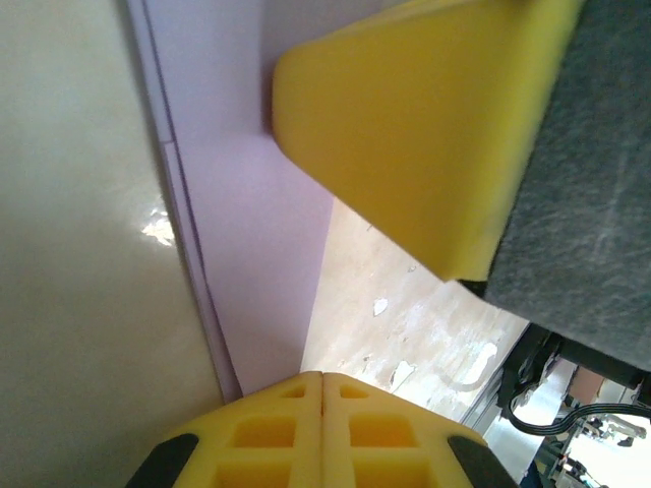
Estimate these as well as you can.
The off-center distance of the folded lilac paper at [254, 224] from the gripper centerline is 12mm to the left.
